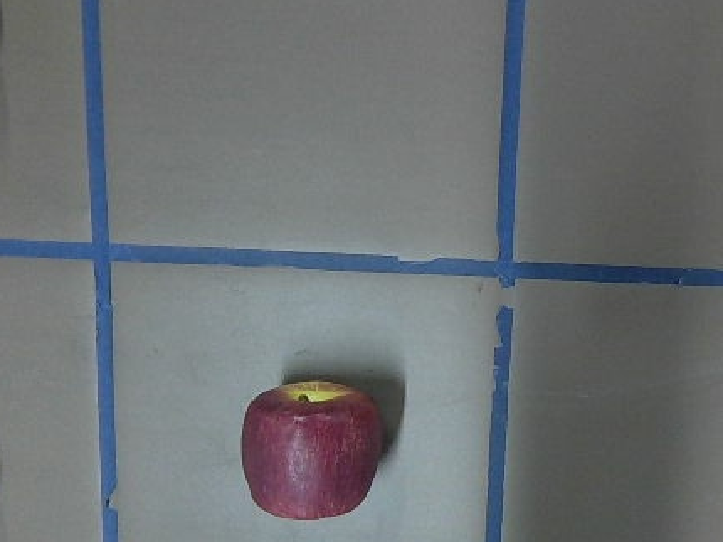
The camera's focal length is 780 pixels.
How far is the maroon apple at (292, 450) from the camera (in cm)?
41.3
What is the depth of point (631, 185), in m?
0.447
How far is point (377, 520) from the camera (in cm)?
48.6
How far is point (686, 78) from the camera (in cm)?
43.6
